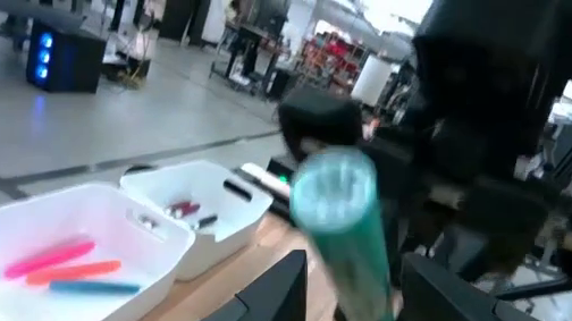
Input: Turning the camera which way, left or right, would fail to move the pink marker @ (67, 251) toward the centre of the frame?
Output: right
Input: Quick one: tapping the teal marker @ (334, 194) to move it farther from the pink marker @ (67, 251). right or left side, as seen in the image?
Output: left
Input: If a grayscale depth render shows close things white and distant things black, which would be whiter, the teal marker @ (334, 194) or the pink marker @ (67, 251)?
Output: the teal marker
